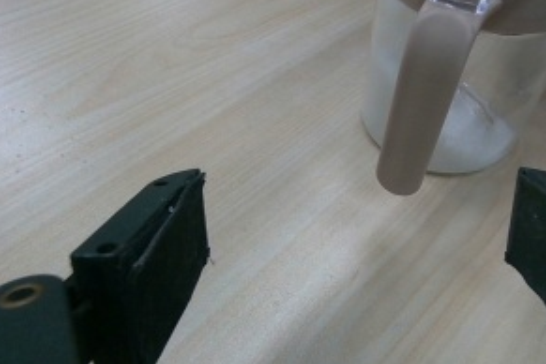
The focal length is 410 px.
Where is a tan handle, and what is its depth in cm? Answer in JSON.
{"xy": [447, 25], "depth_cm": 11.1}
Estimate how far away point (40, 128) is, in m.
0.198
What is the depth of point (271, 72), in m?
0.235
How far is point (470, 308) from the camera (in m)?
0.148
